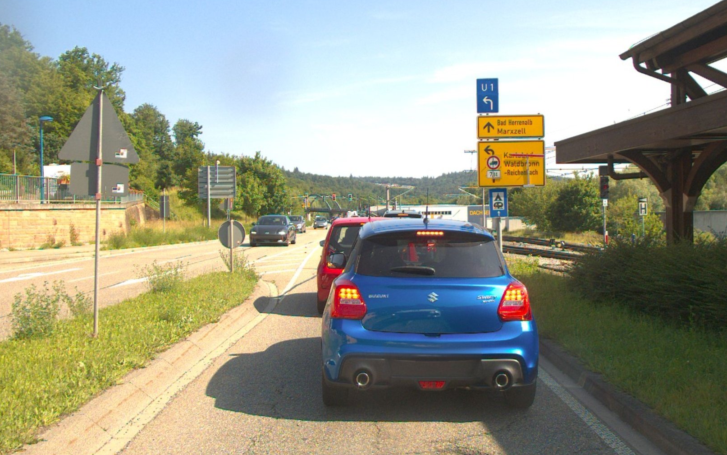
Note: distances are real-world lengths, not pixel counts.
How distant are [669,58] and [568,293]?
4600 mm

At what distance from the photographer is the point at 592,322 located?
8.83m

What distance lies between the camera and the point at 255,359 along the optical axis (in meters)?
7.84

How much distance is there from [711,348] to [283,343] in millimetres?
4705

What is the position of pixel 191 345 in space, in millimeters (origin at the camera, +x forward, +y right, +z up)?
(8032, -1885, -1228)

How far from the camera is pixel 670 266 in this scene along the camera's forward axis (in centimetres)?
924

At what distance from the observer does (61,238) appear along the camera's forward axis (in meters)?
29.7

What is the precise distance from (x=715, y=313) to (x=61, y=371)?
705cm

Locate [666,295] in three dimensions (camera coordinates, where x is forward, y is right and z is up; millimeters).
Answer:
(9007, 3764, -810)

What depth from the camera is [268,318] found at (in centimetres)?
1076

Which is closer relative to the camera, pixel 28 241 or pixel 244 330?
pixel 244 330

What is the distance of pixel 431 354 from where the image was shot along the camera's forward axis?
5.47m

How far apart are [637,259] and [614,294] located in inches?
28.0

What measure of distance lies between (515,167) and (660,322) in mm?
10777

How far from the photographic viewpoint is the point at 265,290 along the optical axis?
14014 mm

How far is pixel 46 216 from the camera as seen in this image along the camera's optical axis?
28.5m

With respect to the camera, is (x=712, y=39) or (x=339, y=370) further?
(x=712, y=39)

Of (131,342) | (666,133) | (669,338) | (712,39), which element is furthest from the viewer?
(712,39)

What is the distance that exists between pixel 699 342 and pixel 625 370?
1.97 m

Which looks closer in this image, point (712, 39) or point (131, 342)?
point (131, 342)

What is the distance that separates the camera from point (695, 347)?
733cm

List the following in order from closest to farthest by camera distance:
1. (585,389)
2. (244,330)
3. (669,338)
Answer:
(585,389), (669,338), (244,330)

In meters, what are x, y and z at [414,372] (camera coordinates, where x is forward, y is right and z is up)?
(5.41, 0.38, -1.02)
